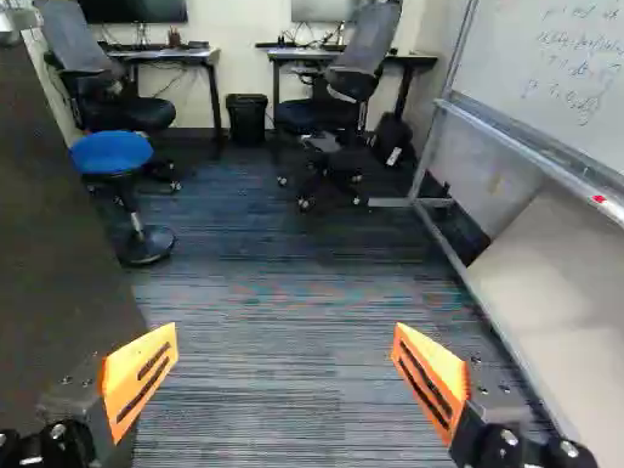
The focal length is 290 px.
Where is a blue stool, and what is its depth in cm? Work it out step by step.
Position in the image: (109, 157)
Edge pixels: (102, 132), (160, 257)
Apparent size = √((160 − 102)² + (257 − 132)²) = 138 px
Real size ≈ 58.7 cm
Depth = focal length × real size / apparent size = 290 × 58.7 / 138 = 123.4 cm
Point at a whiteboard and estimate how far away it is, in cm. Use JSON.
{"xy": [560, 54], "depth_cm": 81.6}
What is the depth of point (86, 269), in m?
0.673
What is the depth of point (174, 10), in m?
2.158
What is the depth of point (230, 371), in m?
1.043
